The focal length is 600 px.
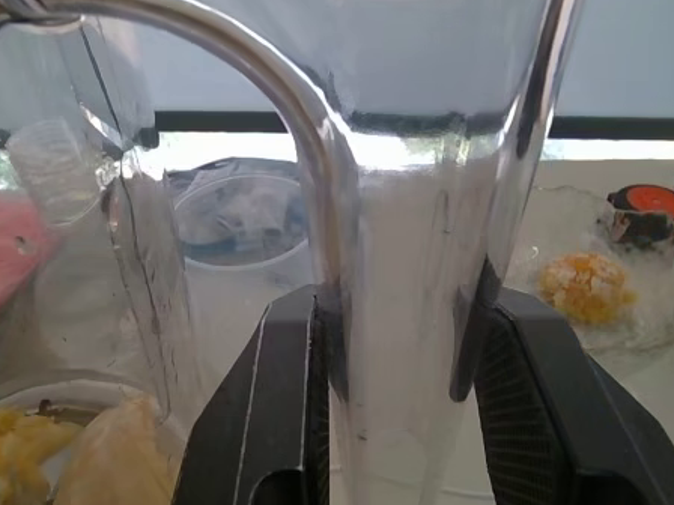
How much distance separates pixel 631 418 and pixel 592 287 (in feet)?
1.254

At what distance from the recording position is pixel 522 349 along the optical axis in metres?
0.073

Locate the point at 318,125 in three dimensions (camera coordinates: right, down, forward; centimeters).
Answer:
(-0.2, -1.6, 7.6)

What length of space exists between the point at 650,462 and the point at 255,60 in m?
0.061

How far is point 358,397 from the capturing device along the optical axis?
91mm

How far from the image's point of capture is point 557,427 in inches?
2.52

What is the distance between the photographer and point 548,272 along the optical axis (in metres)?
0.425

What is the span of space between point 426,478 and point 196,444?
0.189 ft

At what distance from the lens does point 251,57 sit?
0.226 feet

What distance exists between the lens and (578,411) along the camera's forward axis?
0.066m

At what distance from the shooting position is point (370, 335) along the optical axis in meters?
0.085

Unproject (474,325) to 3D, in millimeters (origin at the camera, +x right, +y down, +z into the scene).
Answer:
(19, 10, 84)

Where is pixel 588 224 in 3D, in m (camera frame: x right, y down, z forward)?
(0.190, -0.021, 0.463)

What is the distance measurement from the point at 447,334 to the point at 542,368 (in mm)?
17

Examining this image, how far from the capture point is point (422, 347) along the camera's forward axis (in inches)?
3.35

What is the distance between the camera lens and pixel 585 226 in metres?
0.463

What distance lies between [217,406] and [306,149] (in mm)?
35
